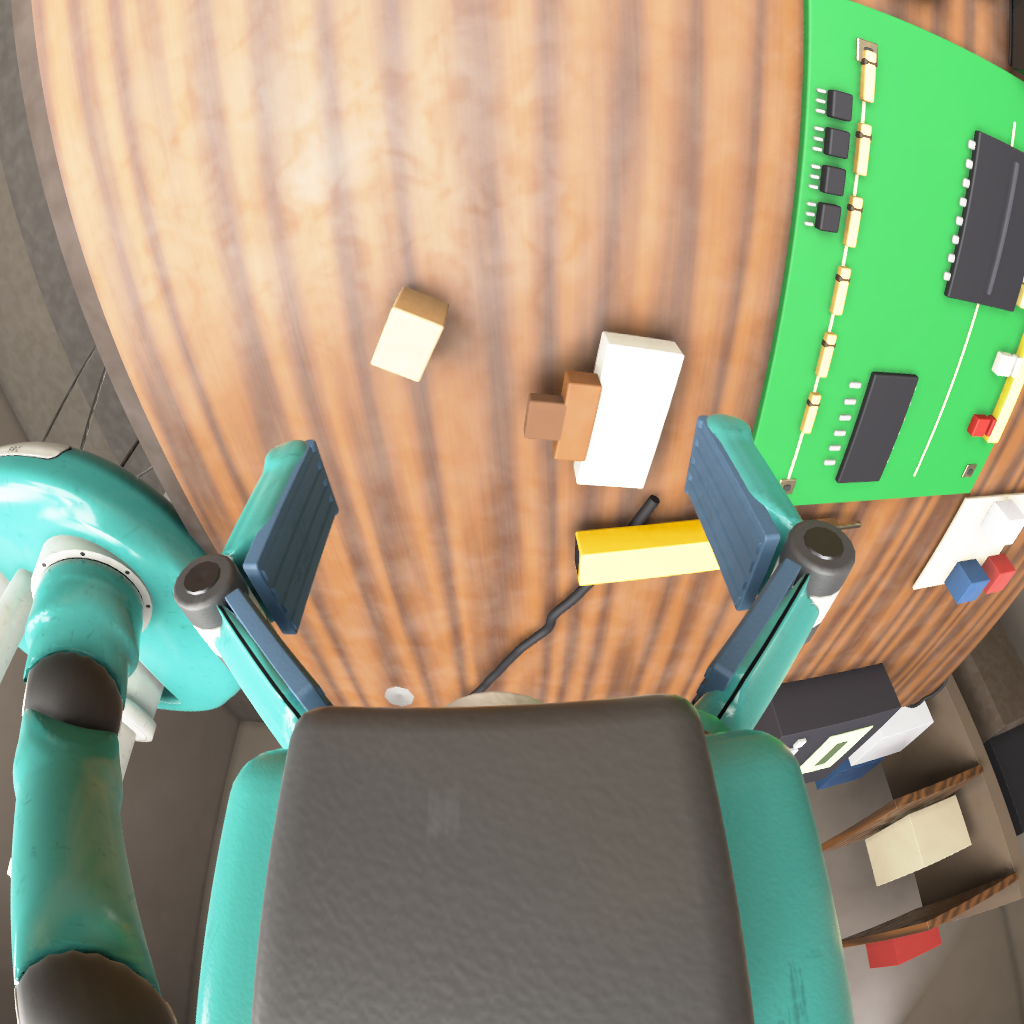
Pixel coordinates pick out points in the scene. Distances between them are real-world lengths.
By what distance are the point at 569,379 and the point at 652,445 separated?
0.313 feet

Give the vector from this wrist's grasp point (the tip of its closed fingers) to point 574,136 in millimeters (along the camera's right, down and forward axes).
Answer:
(43, -238, 156)

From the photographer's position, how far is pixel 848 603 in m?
0.66

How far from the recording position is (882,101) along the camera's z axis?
0.783 ft

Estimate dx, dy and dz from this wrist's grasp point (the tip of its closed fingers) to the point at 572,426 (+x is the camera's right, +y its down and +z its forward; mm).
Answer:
(47, -52, 261)

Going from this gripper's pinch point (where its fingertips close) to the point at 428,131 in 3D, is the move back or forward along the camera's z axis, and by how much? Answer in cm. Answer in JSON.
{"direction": "forward", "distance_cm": 15.1}

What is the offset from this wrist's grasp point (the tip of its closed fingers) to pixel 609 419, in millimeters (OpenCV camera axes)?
(77, -59, 268)

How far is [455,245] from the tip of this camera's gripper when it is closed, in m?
0.28

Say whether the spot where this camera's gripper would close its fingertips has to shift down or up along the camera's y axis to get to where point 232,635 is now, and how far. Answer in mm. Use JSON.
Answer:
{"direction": "down", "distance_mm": 36}

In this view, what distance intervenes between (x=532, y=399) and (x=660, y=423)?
4.18 inches

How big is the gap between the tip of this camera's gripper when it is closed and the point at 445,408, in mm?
316

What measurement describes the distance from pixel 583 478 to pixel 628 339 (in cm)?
12.5

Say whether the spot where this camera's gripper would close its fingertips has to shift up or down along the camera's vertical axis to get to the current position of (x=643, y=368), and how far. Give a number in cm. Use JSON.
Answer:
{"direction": "up", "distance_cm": 9.3}

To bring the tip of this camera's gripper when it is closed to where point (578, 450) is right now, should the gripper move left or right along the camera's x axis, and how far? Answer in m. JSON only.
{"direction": "right", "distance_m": 0.053}

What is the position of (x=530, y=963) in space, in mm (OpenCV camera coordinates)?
(1, 26, 23)

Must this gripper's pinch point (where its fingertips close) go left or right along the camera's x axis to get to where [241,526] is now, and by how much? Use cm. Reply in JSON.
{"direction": "left", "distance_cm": 5.8}

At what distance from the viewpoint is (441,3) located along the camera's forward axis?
224 mm

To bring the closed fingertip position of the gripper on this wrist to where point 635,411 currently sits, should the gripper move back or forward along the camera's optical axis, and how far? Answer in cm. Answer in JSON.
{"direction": "forward", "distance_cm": 26.3}

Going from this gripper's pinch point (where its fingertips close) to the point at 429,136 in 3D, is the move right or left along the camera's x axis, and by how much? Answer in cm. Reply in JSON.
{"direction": "left", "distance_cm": 5.4}

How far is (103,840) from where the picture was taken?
0.22m
